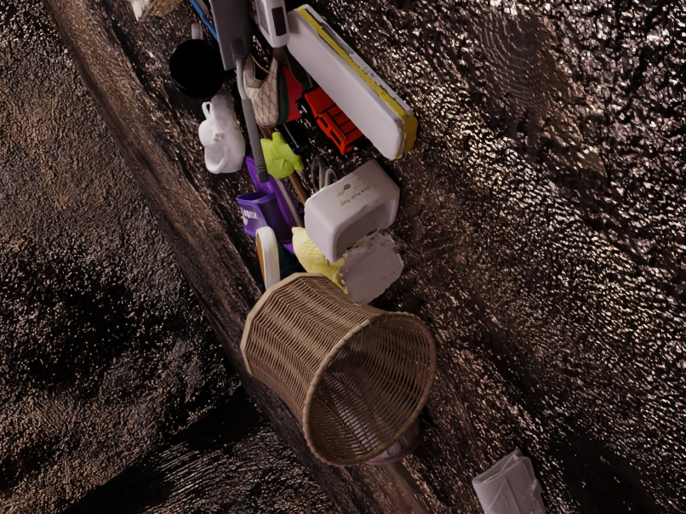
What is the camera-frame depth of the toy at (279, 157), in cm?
118.2
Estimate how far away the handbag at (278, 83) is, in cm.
99.5
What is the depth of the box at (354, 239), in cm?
96.3
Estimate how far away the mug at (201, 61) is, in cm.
125.0
